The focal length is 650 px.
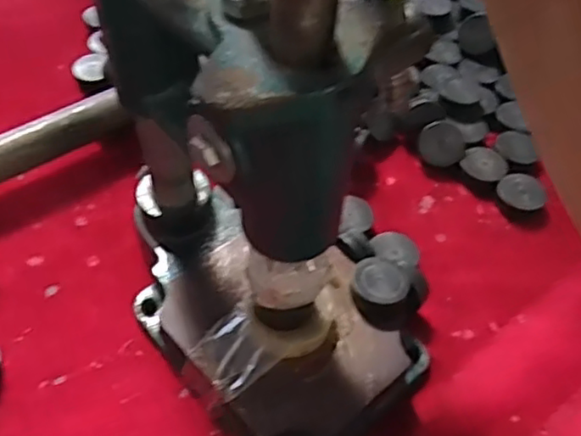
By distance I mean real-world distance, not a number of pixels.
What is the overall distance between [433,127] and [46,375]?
12.24 inches

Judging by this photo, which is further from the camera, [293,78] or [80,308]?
[80,308]

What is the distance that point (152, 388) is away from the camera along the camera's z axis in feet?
1.22

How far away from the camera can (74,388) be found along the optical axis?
0.37 m

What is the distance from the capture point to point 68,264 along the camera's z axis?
417mm

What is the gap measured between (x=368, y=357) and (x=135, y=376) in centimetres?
13.5

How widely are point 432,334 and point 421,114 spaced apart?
0.588ft

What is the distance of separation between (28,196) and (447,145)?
0.30 metres

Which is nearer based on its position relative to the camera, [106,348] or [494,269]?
[106,348]

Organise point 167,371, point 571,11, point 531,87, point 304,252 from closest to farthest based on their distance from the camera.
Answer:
1. point 571,11
2. point 531,87
3. point 304,252
4. point 167,371

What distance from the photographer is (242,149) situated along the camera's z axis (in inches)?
9.52

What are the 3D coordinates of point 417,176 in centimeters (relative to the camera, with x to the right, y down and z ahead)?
(9.4, -3.0, 48.1)

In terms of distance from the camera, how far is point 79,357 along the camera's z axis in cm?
37.9

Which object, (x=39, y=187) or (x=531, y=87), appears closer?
(x=531, y=87)

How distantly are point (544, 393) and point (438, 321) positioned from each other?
0.235ft

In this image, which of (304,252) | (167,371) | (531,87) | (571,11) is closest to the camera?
(571,11)

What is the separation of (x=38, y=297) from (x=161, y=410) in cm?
11.1

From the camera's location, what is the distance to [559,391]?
0.38 metres

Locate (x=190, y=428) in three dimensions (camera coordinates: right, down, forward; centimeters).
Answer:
(-5.6, 11.7, 35.8)

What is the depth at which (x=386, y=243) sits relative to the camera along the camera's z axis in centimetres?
43.0

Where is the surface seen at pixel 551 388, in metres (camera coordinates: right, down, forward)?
(0.153, 0.099, 0.382)

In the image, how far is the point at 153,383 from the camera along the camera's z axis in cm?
37.3

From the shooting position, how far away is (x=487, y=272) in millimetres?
431
